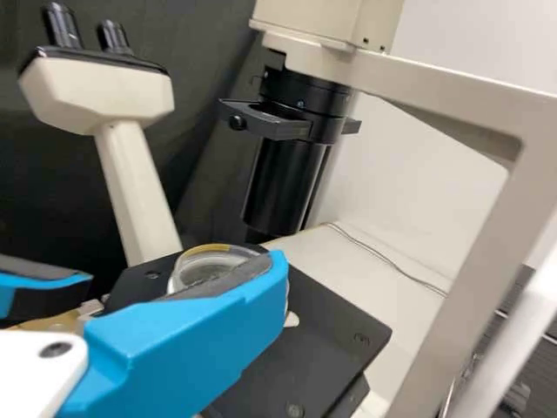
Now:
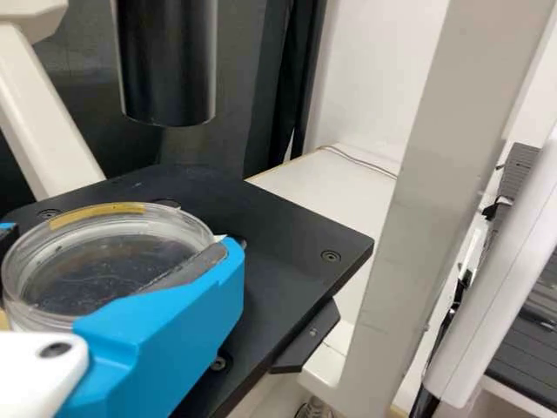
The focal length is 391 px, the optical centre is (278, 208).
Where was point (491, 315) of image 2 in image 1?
[481, 399]
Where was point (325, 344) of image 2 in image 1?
[359, 408]
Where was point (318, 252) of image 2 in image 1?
[351, 334]
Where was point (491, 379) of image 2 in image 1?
out of view
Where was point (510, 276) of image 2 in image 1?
[496, 373]
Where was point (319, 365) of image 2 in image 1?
out of view
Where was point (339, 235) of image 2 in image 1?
[367, 322]
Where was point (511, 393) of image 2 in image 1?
out of view
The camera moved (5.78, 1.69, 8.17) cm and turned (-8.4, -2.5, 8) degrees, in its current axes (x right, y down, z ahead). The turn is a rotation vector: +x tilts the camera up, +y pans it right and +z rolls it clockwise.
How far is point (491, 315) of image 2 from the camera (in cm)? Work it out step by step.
Same point in image 1: (481, 399)
Lens distortion: small
Corrected for the turn = (481, 399) rotated by (8.4, 2.5, -8) degrees = (512, 307)
Disparity in x = 512 - 491 = 21 px
Pixels from centre = 512 - 278 = 234 px
Depth = (focal length · move right - pixels from centre · move ahead) / disparity = (391 · 5.78 - 234 · 8.17) / 21 = (2259.98 - 1911.78) / 21 = 348.2 / 21 = 16.6 cm
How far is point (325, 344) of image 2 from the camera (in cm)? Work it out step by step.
Same point in image 1: (359, 408)
Lens distortion: small
Corrected for the turn = (359, 408) rotated by (8.4, 2.5, -8) degrees = (394, 329)
Disparity in x = 394 - 325 = 69 px
Pixels from centre = 394 - 278 = 116 px
Depth = (focal length · move right - pixels from centre · move ahead) / disparity = (391 · 5.78 - 116 · 8.17) / 69 = (2259.98 - 947.72) / 69 = 1312.26 / 69 = 19.0 cm
